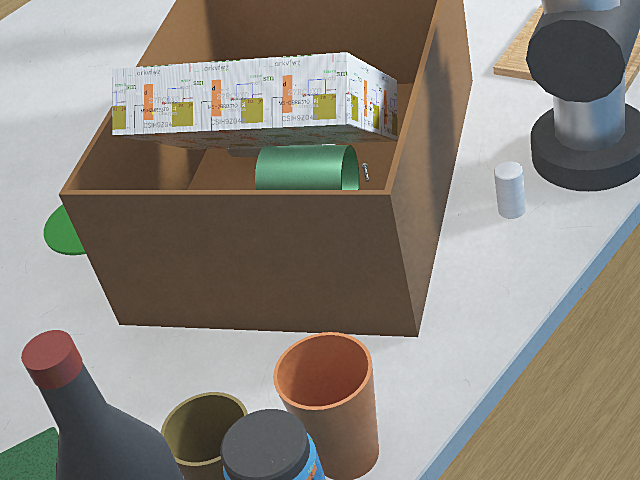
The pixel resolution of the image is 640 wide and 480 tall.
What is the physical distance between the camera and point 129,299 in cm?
101.4

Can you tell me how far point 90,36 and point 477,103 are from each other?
0.598 meters

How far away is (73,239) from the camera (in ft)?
3.785

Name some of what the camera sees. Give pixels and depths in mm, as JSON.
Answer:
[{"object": "cylinder", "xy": [510, 190], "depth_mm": 1023}, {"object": "mug", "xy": [307, 168], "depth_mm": 1032}]

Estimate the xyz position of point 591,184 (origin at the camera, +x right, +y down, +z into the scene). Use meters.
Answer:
(0.268, -0.055, 1.044)

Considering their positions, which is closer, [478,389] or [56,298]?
[478,389]

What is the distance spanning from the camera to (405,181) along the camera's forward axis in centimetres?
89.8

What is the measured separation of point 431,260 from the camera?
1.012 meters

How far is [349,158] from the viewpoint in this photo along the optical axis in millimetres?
1077

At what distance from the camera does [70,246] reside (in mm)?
1146

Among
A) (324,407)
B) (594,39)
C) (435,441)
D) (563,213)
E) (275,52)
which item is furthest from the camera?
(275,52)

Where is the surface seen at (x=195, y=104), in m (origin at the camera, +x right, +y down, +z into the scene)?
(-0.108, -0.118, 0.919)

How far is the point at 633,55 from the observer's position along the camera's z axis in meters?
1.205

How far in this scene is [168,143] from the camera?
102.7 centimetres

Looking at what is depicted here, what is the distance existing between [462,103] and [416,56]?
0.094 m

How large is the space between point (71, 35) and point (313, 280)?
746 mm

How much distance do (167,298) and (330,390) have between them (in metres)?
0.213
